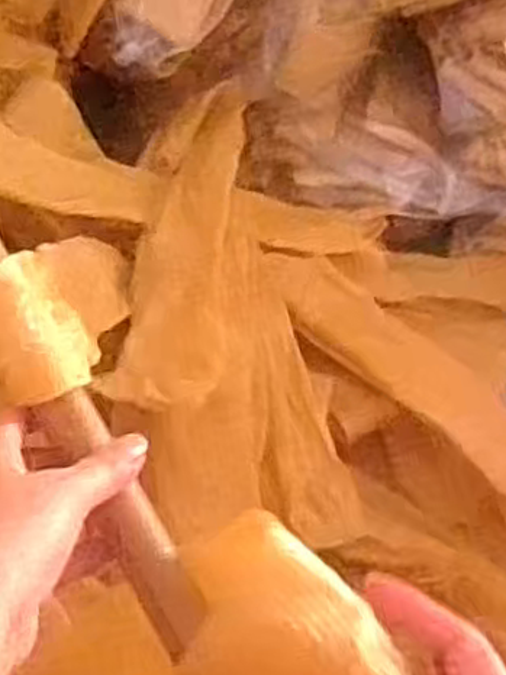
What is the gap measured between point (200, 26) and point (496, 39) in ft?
0.98

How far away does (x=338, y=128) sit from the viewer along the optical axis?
1037 millimetres

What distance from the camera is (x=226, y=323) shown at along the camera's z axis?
0.74 m

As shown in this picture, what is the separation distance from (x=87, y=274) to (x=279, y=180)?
0.38m

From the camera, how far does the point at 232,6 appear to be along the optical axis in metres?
0.97

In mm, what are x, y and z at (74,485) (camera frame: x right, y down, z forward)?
(-78, 63, 424)

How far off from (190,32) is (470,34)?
0.950 feet

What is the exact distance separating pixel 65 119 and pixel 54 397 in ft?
1.57

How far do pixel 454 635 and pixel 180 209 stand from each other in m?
0.48

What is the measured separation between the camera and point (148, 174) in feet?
2.85

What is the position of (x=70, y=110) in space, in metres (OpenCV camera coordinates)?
(-0.171, -0.213, 0.880)

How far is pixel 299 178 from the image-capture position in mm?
1020

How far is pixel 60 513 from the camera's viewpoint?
40.9 centimetres

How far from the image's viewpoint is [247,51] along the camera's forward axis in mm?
991

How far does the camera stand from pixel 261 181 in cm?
105.6

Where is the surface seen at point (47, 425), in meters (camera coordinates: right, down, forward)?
(-0.100, 0.042, 0.469)

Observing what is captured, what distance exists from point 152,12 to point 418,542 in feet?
1.74

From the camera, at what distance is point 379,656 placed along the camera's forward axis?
41.8 centimetres
